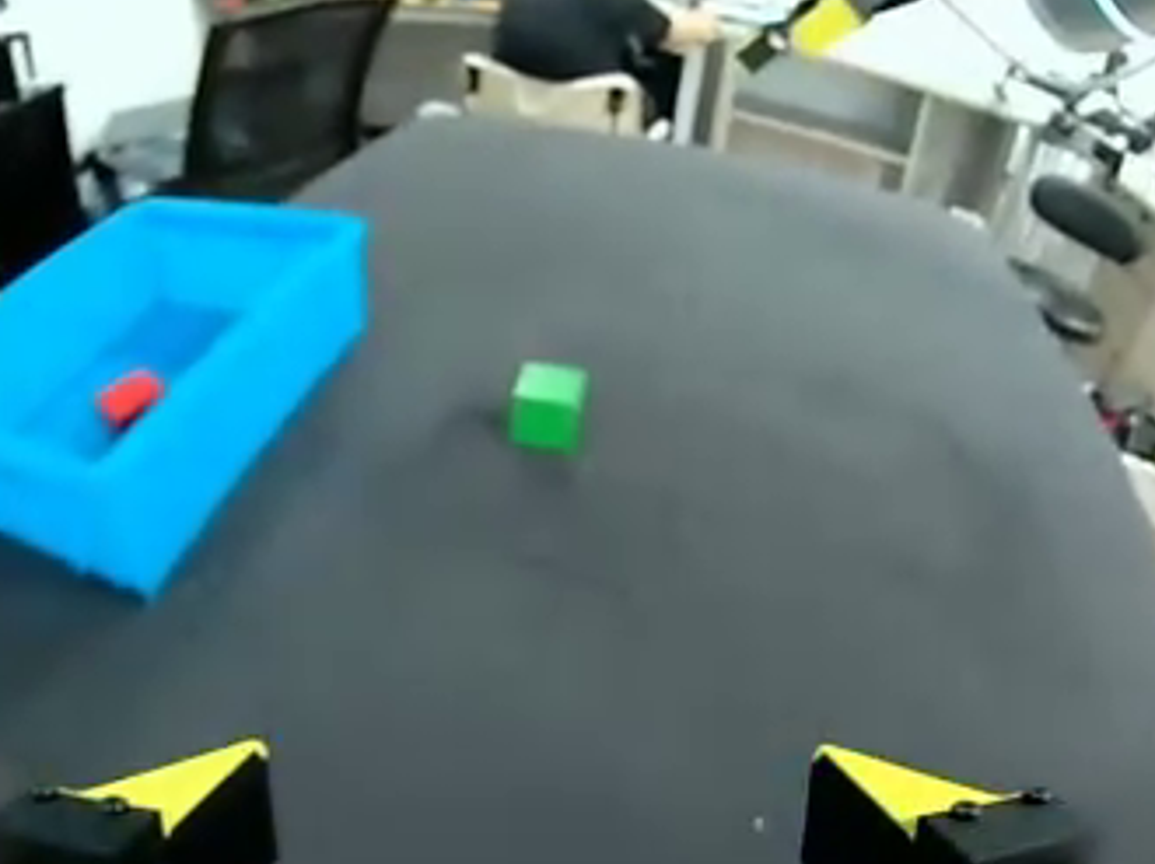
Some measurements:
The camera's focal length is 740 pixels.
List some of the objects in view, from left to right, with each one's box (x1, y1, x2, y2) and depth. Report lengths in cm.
- red block: [98, 371, 164, 430]; 31.2 cm
- beige chair: [462, 52, 668, 136]; 162.4 cm
- green cube: [508, 364, 588, 455]; 34.3 cm
- black office chair: [1012, 178, 1144, 346]; 127.7 cm

